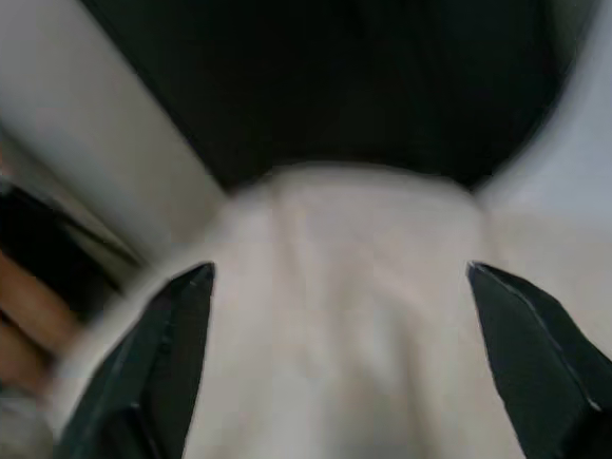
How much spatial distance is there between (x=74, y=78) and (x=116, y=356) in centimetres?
93.4

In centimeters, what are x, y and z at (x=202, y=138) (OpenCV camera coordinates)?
(-19.5, -17.0, 79.6)

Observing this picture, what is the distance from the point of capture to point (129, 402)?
0.217 ft

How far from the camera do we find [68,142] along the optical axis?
87.2 cm

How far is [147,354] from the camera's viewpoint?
2.93 inches

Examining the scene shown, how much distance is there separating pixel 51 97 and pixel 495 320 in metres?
0.963

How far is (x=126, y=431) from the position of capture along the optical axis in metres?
0.067

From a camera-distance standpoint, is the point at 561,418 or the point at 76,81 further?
the point at 76,81

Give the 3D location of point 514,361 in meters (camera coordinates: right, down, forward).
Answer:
(0.043, 0.027, 0.088)

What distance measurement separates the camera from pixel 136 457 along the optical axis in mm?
70

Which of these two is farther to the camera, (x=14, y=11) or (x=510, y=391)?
(x=14, y=11)

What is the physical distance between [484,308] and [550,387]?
0.091 feet

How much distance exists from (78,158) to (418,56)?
777 millimetres

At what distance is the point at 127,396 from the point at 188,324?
0.023m

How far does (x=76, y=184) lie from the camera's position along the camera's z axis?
904 mm

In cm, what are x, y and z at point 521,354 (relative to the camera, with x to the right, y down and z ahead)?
(4.3, 2.5, 8.5)

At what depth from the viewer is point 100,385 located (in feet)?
0.231

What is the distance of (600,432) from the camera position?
6.6 centimetres

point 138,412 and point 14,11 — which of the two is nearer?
point 138,412

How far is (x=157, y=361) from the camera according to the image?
0.240 ft
